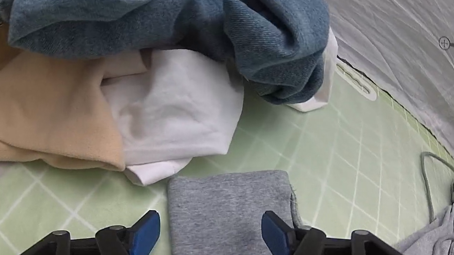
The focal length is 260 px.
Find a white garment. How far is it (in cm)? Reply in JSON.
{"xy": [175, 113], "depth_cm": 16.3}
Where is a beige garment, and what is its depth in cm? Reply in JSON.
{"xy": [5, 103], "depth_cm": 14.0}
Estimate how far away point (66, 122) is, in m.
0.144
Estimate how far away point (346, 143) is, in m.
0.270
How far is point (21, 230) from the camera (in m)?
0.131
